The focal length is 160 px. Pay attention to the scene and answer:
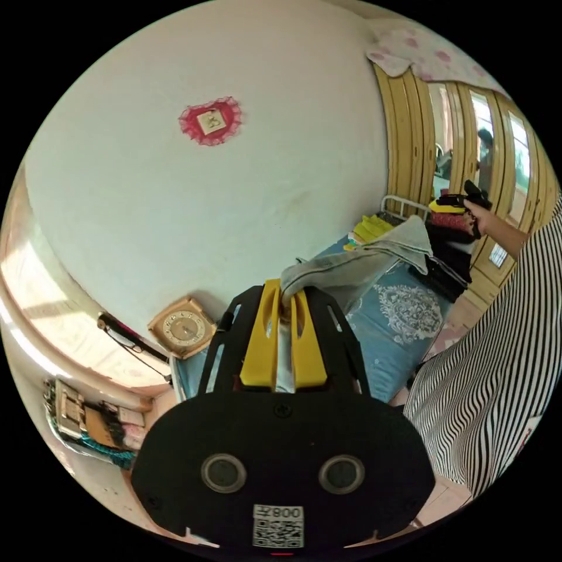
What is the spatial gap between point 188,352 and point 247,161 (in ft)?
6.089

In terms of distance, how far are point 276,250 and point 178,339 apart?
1362 mm

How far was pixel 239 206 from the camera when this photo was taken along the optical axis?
3.772ft

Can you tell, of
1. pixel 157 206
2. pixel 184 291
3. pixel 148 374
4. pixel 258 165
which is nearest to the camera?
pixel 157 206

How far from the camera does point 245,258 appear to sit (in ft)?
4.874

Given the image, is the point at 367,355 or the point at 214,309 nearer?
the point at 367,355

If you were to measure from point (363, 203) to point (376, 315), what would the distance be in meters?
1.519

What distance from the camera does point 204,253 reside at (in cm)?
122.3

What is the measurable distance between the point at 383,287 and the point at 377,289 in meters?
0.079

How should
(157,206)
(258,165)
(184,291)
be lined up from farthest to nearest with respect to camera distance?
(184,291), (258,165), (157,206)

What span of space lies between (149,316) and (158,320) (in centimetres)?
9.6

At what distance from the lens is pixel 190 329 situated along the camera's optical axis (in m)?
1.475

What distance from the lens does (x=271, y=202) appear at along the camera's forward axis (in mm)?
1275

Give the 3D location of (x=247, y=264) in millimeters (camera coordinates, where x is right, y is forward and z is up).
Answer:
(-333, 1552, 205)

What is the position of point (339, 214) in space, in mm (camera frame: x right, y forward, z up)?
(681, 1815, 863)

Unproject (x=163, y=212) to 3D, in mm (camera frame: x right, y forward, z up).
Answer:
(-789, 859, 486)

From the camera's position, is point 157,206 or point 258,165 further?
point 258,165

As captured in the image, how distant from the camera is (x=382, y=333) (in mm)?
1275

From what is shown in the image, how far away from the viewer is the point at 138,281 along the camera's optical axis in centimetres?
99.3

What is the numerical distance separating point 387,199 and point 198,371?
137.45 inches

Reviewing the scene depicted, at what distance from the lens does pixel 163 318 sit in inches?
49.83

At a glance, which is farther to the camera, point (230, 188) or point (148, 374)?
point (148, 374)

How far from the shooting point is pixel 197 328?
1504 millimetres
